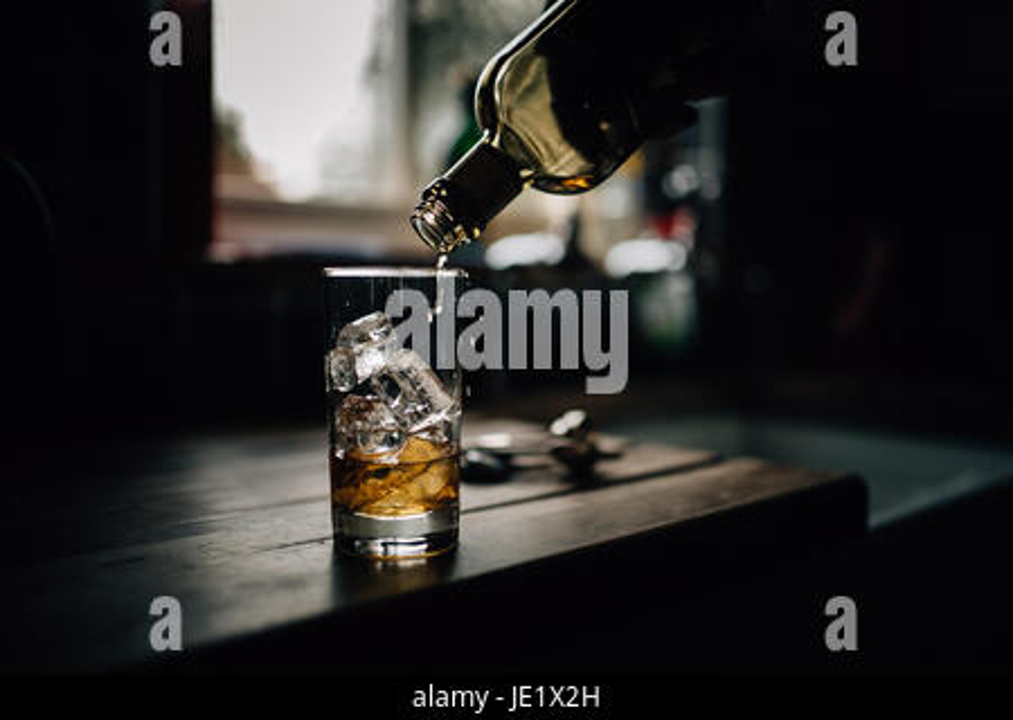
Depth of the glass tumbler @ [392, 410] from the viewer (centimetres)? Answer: 61.2 cm
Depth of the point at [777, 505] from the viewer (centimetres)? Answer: 73.4 cm
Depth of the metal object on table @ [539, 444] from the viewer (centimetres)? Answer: 84.3 cm
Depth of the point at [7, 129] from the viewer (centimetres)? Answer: 112.2 cm
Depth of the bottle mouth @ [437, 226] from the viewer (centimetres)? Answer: 60.5 cm
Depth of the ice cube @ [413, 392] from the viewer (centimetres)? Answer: 61.5 cm
